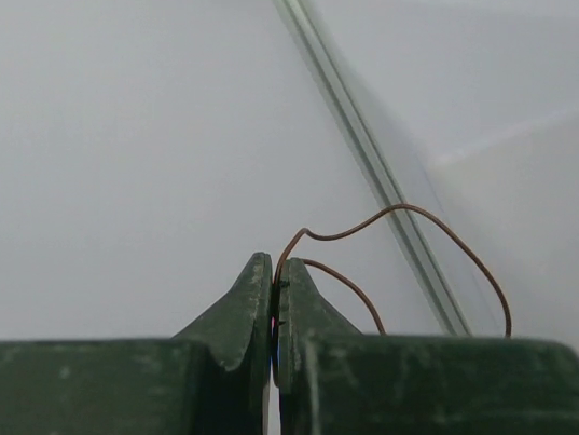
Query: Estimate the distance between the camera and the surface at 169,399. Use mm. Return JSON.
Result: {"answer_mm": 34}
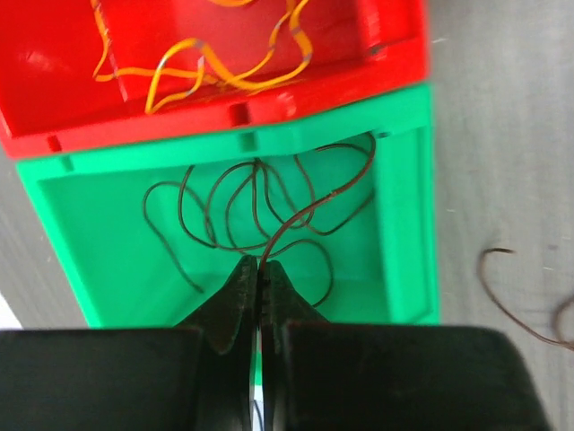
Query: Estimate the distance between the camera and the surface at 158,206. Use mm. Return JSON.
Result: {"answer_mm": 248}
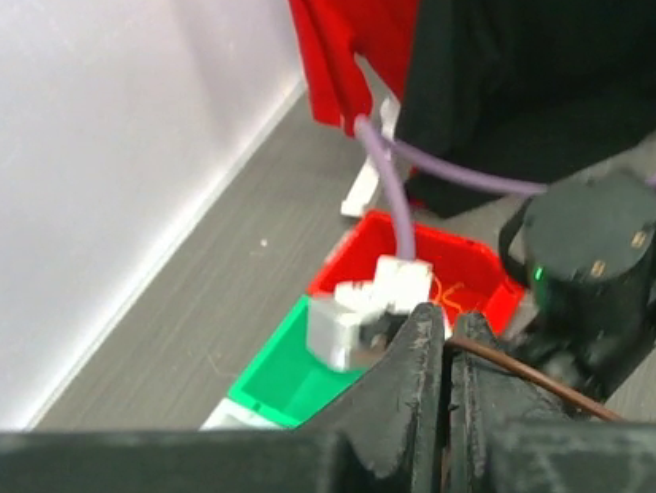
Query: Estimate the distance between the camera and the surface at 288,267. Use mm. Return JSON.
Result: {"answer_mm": 824}
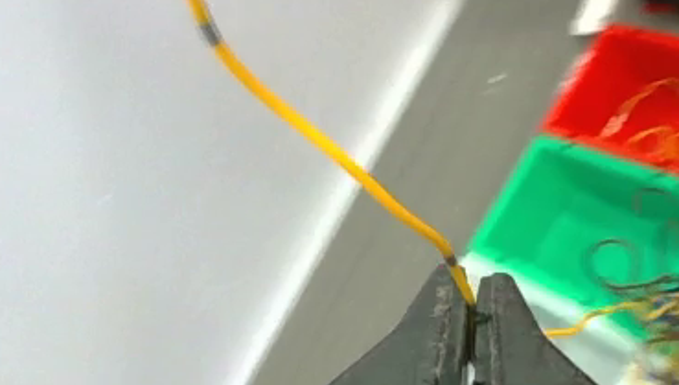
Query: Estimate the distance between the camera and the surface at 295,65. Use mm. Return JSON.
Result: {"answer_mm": 840}
